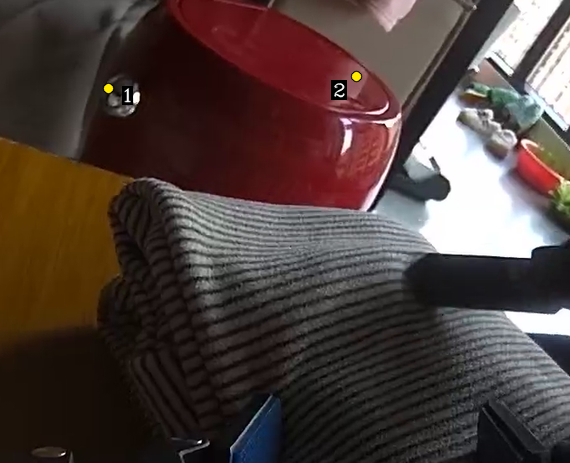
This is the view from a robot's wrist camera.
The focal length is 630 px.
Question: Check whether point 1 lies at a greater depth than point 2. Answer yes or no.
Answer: no

